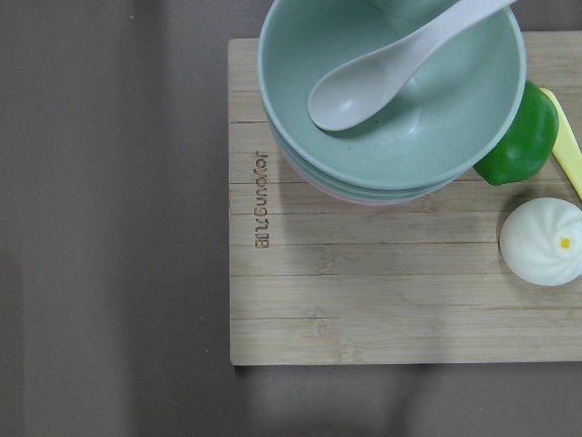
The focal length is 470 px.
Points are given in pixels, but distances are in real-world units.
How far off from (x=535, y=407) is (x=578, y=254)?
0.390ft

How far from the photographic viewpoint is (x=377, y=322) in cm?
33.5

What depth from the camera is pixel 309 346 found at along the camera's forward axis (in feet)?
1.10

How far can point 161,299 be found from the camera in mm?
350

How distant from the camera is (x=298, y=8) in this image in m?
0.26

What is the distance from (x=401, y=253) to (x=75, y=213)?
24.4cm

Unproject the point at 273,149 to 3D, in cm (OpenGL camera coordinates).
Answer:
(-1.3, 5.1, -34.2)

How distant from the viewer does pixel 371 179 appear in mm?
262

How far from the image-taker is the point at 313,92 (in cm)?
28.2

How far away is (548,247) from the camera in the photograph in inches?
11.81

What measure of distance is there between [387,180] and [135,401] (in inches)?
9.68

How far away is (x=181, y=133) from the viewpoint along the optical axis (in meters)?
0.35

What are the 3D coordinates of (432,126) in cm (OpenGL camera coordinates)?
(8.5, 5.5, -27.9)

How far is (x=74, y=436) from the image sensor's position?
349 mm

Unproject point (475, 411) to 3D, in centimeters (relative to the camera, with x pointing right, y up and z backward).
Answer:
(13.3, -13.9, -33.5)

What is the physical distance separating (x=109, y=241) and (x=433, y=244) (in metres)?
0.24

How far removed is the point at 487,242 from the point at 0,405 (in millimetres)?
379

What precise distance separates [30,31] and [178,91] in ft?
0.41

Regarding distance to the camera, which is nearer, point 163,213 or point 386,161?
point 386,161

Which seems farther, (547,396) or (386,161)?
(547,396)

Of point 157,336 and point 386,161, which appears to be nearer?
point 386,161
